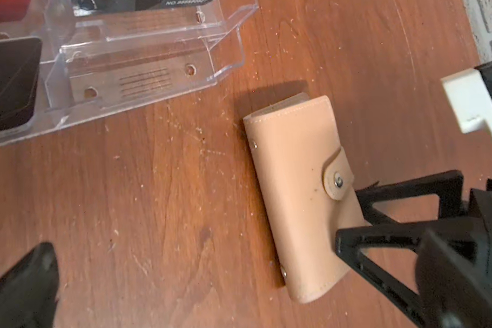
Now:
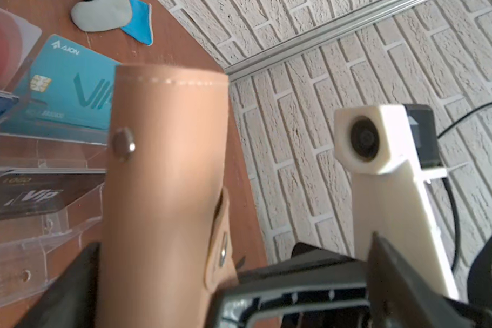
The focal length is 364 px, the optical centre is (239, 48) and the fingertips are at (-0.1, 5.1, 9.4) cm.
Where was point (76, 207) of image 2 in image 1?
out of view
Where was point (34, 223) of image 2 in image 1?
[186, 15]
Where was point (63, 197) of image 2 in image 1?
out of view
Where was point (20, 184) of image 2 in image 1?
out of view
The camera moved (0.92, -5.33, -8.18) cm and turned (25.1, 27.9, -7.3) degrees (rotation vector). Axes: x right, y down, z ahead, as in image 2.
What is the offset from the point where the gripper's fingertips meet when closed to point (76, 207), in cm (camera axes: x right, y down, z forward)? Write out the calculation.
Match in image 1: out of view, so can't triangulate
Estimated depth ≈ 27.5 cm
Right of the camera ≈ -12.2 cm
Down from the camera ≈ 11.2 cm
From the fingertips = (right, down, depth) - fingertips = (-12.2, 11.2, 27.5) - (-0.1, 5.1, 9.4) = (-12.1, 6.1, 18.1) cm
Between the fingers? no
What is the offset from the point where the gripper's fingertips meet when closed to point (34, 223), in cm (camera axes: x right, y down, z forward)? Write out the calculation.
Match in image 1: (186, 15)
Lens distortion: small
Without the rotation = (186, 15) rotated by (-25.1, -27.9, 7.3) degrees = (-47, 172)
Parallax in x = -47 - 34 = -81 px
Pixels from centre = -47 - 239 = -286 px
Depth = (focal length × move right - pixels from centre × move ahead) / parallax = (364 × 0.92 - (-286) × (-8.18)) / (-81) = (334.88 - 2339.48) / (-81) = -2004.6 / (-81) = 24.7 cm
Right of the camera ≈ -13.9 cm
Down from the camera ≈ 11.1 cm
From the fingertips = (right, down, depth) - fingertips = (-13.9, 11.1, 24.7) - (-0.1, 5.1, 9.4) = (-13.8, 6.0, 15.3) cm
Between the fingers? no
